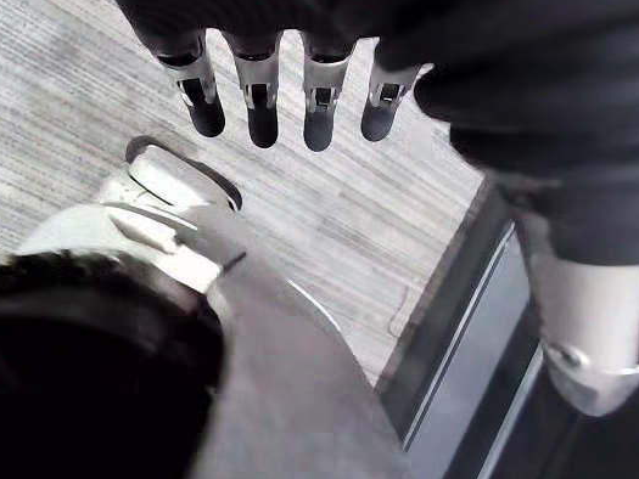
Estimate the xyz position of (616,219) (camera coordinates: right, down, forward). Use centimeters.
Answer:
(5.0, -0.3, 6.4)

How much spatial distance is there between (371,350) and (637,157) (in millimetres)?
721

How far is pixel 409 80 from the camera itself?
0.416 ft

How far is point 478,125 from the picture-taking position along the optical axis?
6.7cm

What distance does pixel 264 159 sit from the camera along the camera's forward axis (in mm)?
609

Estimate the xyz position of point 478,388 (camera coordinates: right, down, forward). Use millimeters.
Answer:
(272, 254, 653)

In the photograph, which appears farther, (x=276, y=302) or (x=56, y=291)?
(x=276, y=302)

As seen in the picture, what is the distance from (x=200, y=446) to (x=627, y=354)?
0.097m

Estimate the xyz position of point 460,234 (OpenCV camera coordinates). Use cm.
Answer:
(28.5, -1.1, 76.0)

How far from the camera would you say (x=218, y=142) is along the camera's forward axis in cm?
57.9

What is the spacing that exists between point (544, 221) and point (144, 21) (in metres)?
0.095

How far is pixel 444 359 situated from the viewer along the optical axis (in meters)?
0.630

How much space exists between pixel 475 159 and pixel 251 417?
0.076 meters

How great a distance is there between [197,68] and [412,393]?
0.660 m

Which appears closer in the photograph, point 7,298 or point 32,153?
point 7,298

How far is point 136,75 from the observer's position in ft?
1.724

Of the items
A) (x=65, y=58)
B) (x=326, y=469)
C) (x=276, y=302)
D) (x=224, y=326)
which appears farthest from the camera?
(x=65, y=58)

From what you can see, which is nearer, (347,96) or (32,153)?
(32,153)

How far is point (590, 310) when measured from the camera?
0.263ft

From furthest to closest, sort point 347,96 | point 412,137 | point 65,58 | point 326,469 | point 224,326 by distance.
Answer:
point 412,137 → point 347,96 → point 65,58 → point 224,326 → point 326,469

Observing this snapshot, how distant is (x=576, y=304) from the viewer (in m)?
0.081

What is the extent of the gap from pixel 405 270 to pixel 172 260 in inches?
24.81

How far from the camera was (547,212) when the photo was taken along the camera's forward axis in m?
0.070
